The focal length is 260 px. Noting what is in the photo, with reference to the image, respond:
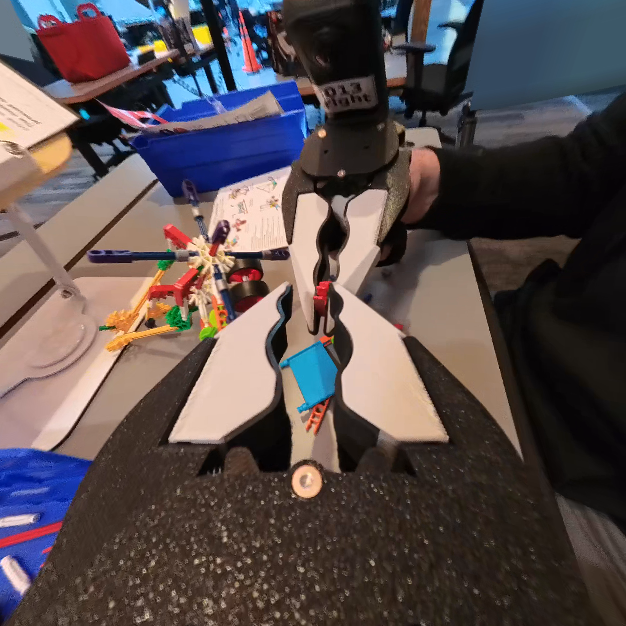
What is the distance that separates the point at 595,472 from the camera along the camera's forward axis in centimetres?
23.0

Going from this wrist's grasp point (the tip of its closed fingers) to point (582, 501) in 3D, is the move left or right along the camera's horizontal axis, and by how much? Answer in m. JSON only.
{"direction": "right", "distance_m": 0.240}

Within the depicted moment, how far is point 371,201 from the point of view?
0.577 ft

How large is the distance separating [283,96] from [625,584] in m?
0.818

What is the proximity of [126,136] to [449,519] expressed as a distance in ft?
10.256

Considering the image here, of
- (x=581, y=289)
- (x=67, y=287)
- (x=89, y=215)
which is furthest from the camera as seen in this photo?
(x=89, y=215)

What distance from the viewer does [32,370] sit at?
0.954 ft

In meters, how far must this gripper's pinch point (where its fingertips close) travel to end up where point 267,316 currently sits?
0.053

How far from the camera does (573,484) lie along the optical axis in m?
0.236

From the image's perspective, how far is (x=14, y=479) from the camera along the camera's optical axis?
0.165m

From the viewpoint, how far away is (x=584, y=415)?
23.7 centimetres

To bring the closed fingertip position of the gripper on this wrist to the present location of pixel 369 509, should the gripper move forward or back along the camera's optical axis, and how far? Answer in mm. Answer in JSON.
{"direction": "back", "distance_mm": 104}

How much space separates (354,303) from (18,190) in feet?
1.056

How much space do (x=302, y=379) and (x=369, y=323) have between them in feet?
0.509

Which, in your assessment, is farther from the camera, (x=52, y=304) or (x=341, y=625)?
(x=52, y=304)

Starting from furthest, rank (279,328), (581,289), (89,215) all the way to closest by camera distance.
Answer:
(89,215) > (581,289) > (279,328)

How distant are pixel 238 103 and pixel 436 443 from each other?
0.711 m

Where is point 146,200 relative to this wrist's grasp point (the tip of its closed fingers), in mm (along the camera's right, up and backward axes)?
(-335, 211, -375)

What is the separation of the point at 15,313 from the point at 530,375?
2.195ft

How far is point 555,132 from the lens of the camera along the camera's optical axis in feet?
6.550

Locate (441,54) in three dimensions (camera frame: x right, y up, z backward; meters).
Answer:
(0.888, 1.780, -1.809)

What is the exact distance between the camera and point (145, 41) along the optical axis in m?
2.446

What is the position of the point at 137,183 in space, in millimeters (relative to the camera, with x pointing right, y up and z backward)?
(-389, 286, -580)

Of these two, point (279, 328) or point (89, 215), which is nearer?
point (279, 328)

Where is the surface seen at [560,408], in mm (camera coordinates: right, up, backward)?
(245, -94, -260)

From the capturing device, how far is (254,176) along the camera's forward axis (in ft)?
1.614
